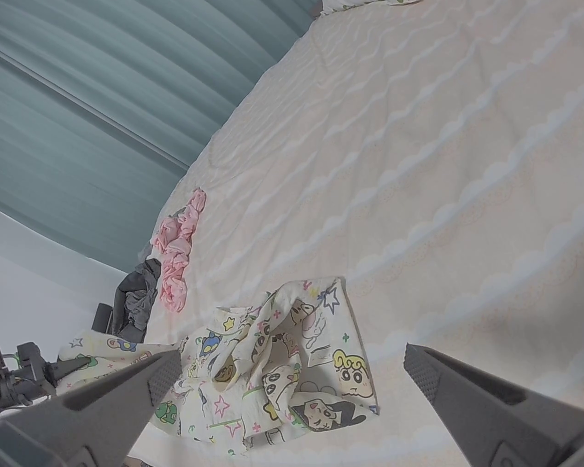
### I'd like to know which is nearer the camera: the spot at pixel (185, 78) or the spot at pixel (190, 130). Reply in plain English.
The spot at pixel (185, 78) is the nearer one.

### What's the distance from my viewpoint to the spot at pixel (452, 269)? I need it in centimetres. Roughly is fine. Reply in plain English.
Somewhere near 16 cm.

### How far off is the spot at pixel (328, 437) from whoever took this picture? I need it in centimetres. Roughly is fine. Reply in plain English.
It's 16 cm away.

